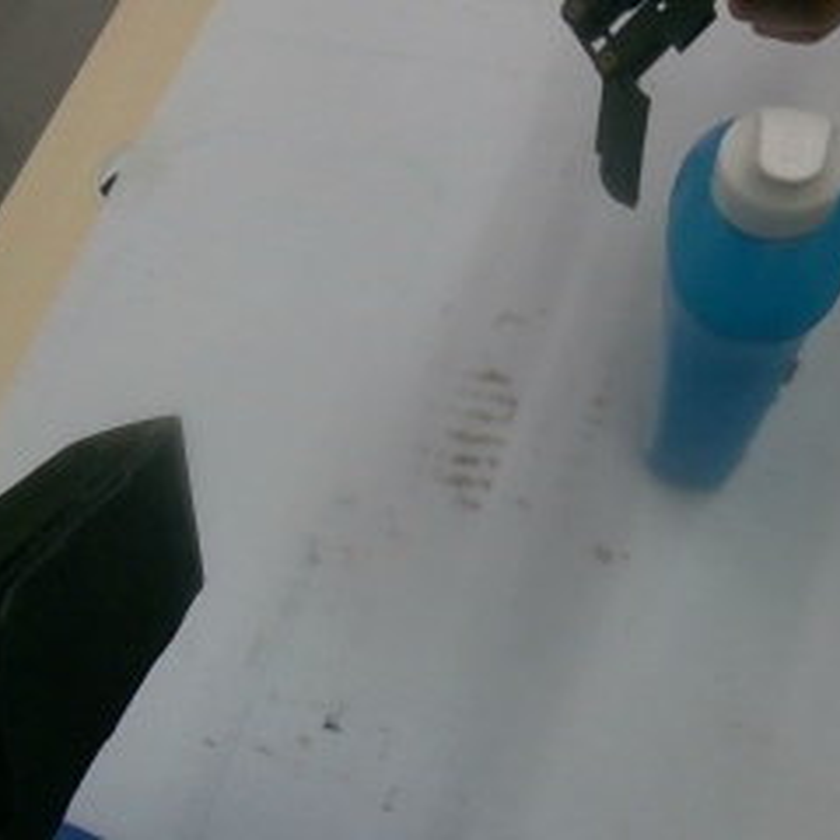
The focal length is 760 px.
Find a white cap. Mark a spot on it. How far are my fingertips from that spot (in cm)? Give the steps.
Where the fingertips would meet: pixel (541, 470), depth ≈ 11.4 cm
White cap: pixel (782, 166), depth ≈ 17.9 cm
Ahead = object depth - fingertip depth = 17.9 - 11.4 = 6.5 cm
Right of the fingertips ≈ 6.3 cm
Down from the fingertips ≈ -6.8 cm
Distance = √(ahead² + right² + down²) = √(6.5² + 6.3² + (-6.8)²) = 11.3 cm
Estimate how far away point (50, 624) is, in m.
0.063
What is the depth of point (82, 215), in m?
0.481
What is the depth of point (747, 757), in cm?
31.4
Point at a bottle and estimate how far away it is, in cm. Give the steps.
Location: (761, 218)
Opposite edges: (669, 292), (829, 306)
Span in the image = √((829 - 669)² + (306 - 292)²) = 161 px
Physical span ≈ 4.3 cm
Depth = focal length × physical span / span in the image = 760 × 4.3 / 161 = 20.3 cm
